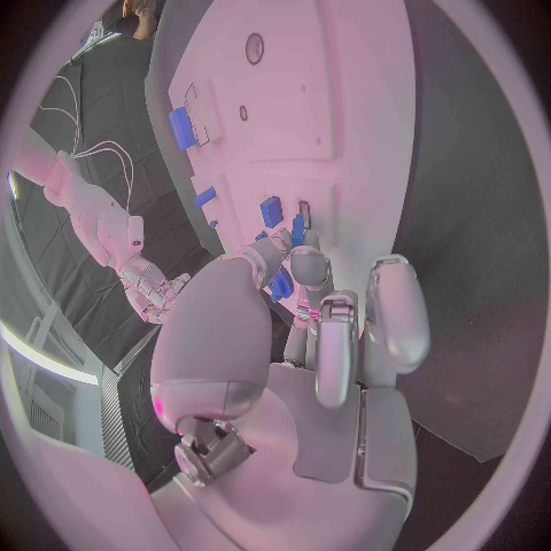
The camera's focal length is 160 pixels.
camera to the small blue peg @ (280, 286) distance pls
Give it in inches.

I'd say 9.1in.

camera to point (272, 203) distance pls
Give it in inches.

I'd say 5.7in.

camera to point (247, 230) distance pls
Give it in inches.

I'd say 9.9in.

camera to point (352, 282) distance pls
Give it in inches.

I'd say 5.7in.

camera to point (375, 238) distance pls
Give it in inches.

I'd say 4.1in.

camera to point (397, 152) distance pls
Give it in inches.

I'd say 2.5in.

